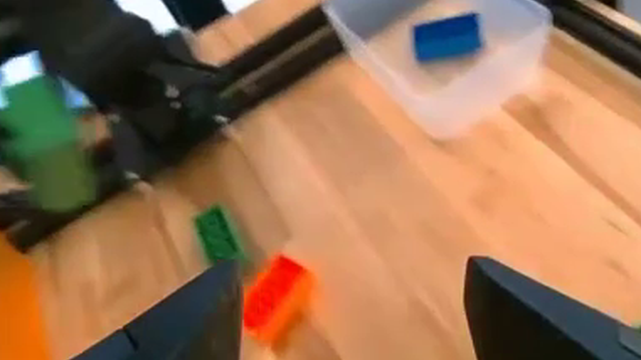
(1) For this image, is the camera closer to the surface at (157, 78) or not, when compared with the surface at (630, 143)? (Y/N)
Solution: N
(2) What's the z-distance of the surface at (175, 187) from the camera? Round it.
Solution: About 55 cm
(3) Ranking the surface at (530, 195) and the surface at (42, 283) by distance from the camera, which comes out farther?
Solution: The surface at (42, 283)
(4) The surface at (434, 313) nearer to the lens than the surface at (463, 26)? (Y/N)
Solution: Y
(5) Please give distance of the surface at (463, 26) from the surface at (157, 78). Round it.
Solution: About 29 cm
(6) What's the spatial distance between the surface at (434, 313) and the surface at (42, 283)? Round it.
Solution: About 38 cm
